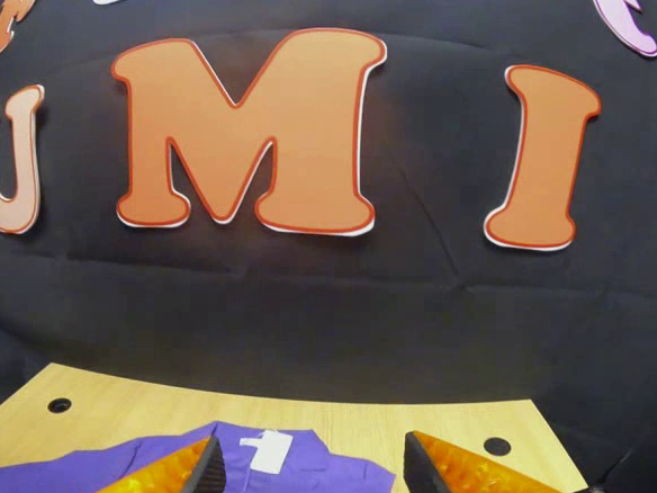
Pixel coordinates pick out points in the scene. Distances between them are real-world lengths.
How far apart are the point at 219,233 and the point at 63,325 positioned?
431 mm

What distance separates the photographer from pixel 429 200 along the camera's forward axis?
1.435 ft

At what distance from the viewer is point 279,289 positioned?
0.51m

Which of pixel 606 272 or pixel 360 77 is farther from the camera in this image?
pixel 606 272

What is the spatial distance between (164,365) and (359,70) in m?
0.64

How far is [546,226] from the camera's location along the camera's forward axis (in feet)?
1.45

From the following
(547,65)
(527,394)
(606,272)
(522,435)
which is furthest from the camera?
(527,394)

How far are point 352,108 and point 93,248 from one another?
44.1cm

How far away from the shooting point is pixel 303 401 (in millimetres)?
628

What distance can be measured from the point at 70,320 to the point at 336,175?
0.57 metres

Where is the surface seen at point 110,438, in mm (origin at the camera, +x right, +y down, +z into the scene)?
(-369, 358, 448)

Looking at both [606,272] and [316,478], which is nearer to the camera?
[316,478]

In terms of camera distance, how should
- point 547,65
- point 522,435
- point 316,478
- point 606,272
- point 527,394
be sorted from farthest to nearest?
point 527,394 > point 522,435 > point 606,272 > point 316,478 > point 547,65

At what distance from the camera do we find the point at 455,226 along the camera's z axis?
0.45 meters

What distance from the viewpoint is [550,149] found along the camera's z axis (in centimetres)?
39.6

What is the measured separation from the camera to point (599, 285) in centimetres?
47.6

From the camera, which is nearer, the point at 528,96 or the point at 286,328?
the point at 528,96

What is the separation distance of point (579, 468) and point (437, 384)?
24.16 inches

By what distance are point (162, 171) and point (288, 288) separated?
252 millimetres

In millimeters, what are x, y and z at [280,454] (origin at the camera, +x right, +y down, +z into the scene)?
(-70, 362, 470)

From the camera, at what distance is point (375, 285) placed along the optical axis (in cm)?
49.6

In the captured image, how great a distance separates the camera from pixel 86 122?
15.66 inches

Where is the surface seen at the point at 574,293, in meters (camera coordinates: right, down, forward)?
(0.403, 0.068, 0.487)
